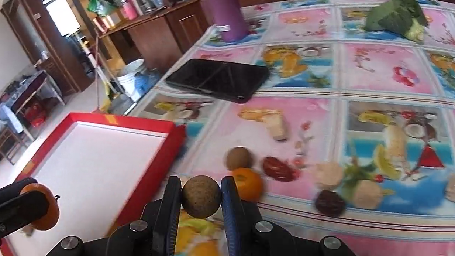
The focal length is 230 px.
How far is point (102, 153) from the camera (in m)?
0.300
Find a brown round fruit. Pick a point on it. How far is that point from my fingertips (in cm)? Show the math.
Where the fingertips would meet: at (200, 187), depth ≈ 12.9 cm
Brown round fruit: at (200, 193), depth ≈ 11.0 cm
Ahead = object depth - fingertip depth = 11.0 - 12.9 = -1.9 cm
Right of the fingertips ≈ 0.0 cm
Down from the fingertips ≈ -0.2 cm
Total distance = √(ahead² + right² + down²) = √((-1.9)² + 0.0² + (-0.2)²) = 1.9 cm
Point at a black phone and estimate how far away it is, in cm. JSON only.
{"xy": [223, 80], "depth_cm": 32.1}
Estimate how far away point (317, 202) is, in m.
0.143
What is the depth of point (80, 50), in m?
3.384
